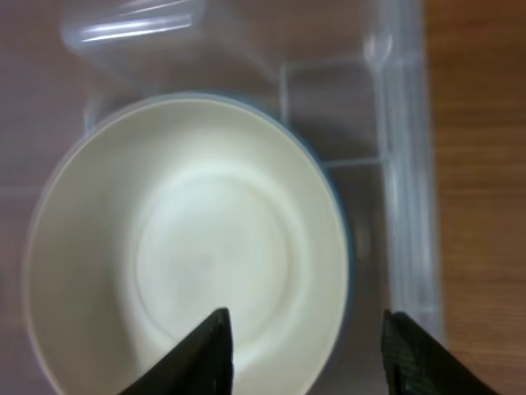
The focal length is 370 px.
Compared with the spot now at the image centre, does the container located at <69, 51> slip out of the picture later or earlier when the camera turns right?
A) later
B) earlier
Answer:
B
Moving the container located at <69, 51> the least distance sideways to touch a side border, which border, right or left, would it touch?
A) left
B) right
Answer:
A
